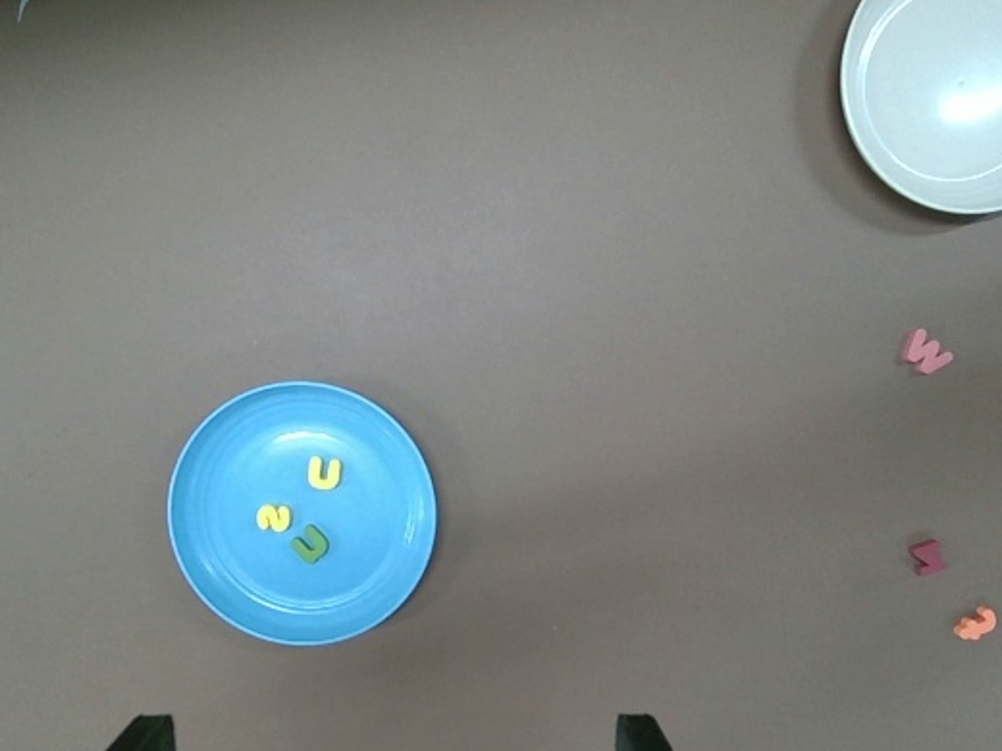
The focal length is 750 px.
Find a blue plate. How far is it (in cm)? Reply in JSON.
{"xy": [299, 545], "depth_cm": 56.4}
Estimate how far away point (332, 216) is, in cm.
55.0
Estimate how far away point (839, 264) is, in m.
0.558
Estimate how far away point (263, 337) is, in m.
0.559
